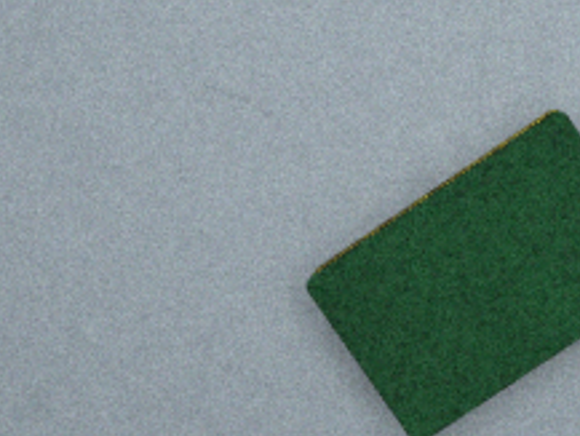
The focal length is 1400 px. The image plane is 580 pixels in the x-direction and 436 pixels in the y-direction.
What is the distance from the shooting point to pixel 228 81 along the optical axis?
0.436 m

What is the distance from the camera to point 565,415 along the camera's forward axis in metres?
0.433

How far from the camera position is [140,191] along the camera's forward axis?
443 mm

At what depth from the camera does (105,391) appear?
0.451 m

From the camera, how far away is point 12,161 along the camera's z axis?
1.466 feet

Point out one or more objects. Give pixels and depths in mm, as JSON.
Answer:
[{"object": "sponge", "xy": [487, 276], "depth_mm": 404}]

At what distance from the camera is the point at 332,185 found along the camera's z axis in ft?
1.428
